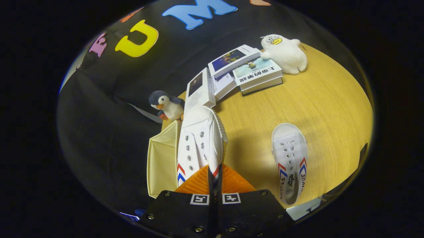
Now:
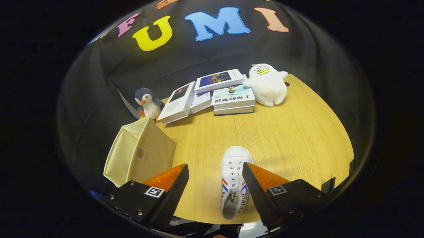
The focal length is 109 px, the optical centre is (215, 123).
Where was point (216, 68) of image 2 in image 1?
[222, 49]
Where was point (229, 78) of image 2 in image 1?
[243, 54]
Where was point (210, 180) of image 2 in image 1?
[263, 168]
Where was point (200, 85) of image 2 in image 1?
[216, 69]
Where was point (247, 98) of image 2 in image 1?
[273, 69]
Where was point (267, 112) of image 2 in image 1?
[296, 80]
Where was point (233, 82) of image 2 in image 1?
[249, 57]
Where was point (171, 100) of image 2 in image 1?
[189, 94]
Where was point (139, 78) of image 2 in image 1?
[146, 84]
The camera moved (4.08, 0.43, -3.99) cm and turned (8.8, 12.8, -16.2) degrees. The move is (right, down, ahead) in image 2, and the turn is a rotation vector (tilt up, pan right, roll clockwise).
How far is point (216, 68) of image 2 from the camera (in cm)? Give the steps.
Match in image 1: (222, 49)
Lens distortion: too large to triangulate
Depth by eye ≈ 67.0 cm
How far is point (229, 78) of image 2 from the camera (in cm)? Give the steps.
Match in image 1: (243, 54)
Lens distortion: too large to triangulate
Depth by eye ≈ 48.4 cm
